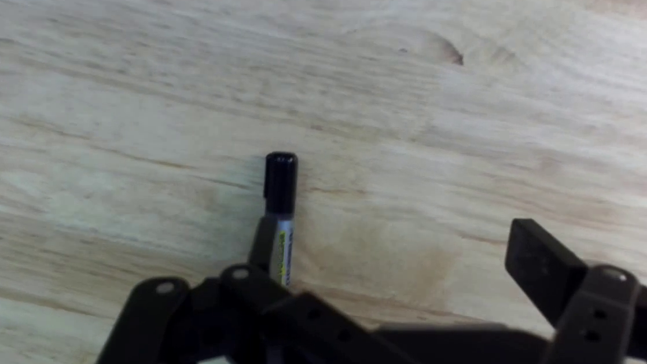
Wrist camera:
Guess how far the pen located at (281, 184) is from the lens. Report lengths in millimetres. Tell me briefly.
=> Roughly 248 mm from the viewpoint.
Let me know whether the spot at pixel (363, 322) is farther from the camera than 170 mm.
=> yes
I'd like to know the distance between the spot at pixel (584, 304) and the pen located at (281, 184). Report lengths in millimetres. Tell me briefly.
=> The distance is about 175 mm.
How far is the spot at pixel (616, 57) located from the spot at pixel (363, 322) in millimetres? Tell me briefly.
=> Roughly 227 mm.
